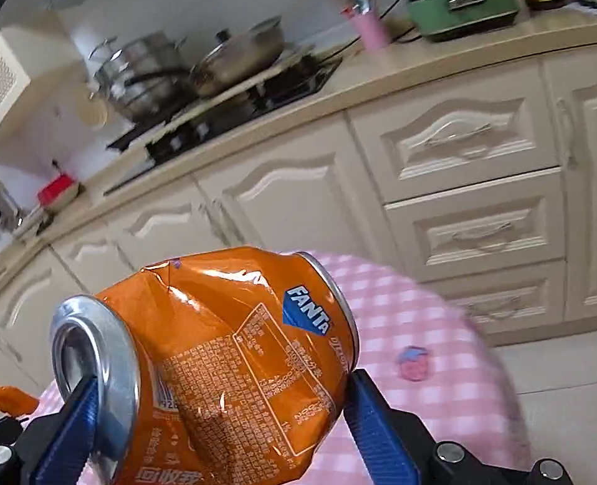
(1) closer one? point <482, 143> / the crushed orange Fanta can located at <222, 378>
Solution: the crushed orange Fanta can located at <222, 378>
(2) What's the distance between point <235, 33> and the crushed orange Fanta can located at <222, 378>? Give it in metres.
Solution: 1.331 meters
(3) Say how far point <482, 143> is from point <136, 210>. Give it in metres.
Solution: 0.890 meters
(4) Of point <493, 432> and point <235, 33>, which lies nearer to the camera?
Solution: point <493, 432>
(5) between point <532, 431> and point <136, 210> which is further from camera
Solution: point <136, 210>
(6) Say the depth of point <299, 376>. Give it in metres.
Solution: 0.105 meters
